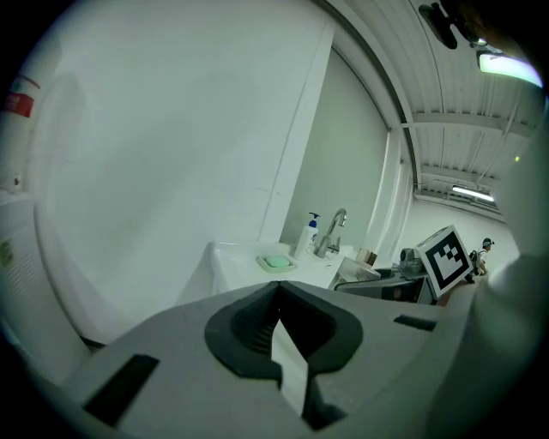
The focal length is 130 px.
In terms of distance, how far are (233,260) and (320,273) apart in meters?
0.40

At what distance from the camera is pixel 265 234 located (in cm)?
50.1

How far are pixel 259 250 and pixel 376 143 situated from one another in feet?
5.70

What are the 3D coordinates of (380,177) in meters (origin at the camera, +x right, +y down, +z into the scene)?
(1.407, -0.558, 1.426)

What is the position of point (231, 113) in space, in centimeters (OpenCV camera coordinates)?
(-14.1, -33.2, 32.8)

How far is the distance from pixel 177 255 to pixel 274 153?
0.49 m

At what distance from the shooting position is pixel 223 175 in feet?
1.22

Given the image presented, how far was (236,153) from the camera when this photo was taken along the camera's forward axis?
1.223ft

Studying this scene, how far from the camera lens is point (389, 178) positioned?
1.45 meters

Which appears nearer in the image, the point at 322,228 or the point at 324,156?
the point at 324,156

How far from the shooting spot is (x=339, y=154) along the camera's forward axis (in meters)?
0.80

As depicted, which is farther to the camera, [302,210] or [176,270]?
[302,210]

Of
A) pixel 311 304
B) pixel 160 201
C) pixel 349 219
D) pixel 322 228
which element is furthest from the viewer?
pixel 349 219

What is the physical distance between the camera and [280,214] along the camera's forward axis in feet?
1.67

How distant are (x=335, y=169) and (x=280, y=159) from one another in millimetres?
552

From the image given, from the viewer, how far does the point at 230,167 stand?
14.80 inches

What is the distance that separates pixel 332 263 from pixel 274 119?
704mm

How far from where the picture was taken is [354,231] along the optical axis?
4.103 feet

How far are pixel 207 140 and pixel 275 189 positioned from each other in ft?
0.92

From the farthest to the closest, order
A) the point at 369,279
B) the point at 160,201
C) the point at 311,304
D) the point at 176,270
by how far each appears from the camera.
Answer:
1. the point at 176,270
2. the point at 160,201
3. the point at 369,279
4. the point at 311,304

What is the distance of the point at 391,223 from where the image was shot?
2.15 metres

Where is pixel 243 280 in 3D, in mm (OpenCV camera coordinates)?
(-86, 161, 314)

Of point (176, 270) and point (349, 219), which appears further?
point (349, 219)
